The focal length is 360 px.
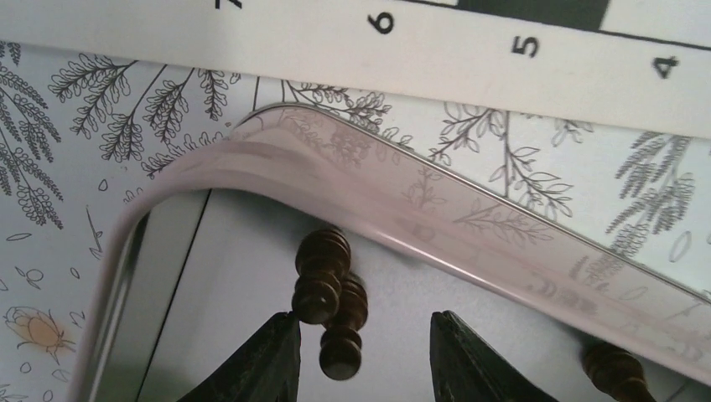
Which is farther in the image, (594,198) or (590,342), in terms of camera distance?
(590,342)

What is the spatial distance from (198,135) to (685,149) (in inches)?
5.49

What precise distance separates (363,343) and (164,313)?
0.233 ft

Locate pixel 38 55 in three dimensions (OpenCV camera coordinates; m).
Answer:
(-0.082, -0.037, 0.093)

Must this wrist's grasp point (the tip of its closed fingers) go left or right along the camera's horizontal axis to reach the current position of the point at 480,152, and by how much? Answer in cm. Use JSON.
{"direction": "right", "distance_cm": 3.3}

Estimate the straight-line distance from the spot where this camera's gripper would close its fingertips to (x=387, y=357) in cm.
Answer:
4.5

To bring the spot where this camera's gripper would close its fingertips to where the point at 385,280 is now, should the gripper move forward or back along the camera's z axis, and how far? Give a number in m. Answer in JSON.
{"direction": "forward", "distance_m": 0.025}

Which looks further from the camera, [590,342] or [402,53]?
[590,342]

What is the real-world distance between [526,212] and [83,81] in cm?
13.1

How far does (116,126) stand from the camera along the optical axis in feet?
0.33

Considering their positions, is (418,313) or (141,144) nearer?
(141,144)

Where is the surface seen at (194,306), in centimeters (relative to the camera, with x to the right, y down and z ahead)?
(-5.6, 3.7, 12.5)

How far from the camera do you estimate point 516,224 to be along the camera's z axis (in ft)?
0.37

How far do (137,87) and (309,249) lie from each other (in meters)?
0.06

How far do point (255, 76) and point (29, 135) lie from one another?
67mm

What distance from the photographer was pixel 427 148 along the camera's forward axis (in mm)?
103

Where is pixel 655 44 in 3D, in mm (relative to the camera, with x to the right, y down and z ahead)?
(76, -40, 91)

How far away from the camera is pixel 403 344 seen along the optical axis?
0.13 metres

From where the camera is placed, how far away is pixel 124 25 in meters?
0.09

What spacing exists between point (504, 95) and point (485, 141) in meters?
0.01

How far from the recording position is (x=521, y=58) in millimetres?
92

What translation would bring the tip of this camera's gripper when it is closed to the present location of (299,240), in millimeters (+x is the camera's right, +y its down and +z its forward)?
(-20, -22, 19)

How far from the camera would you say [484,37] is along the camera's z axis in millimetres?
91

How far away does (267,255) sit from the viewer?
0.12 meters

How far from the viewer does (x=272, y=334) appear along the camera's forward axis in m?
0.08
